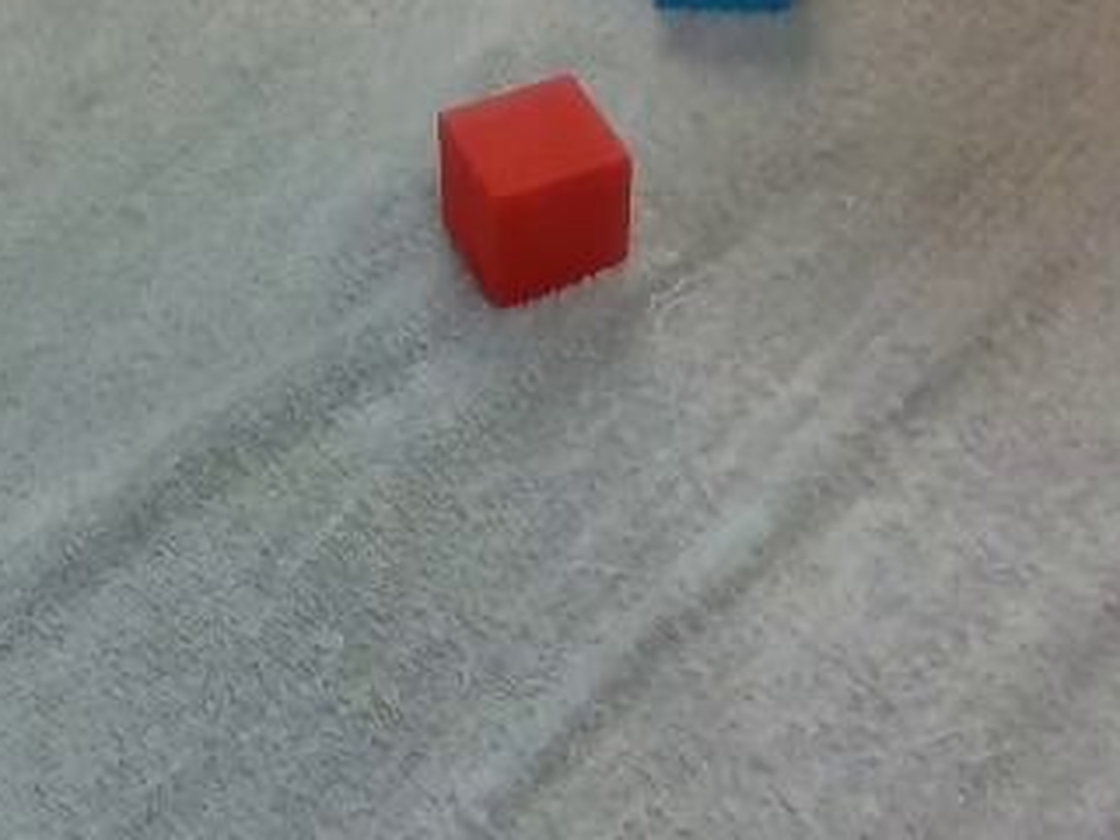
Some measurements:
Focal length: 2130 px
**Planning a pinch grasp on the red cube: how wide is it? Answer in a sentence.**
That'd be about 5 centimetres.

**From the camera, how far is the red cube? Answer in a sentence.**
It's roughly 55 centimetres from the lens.

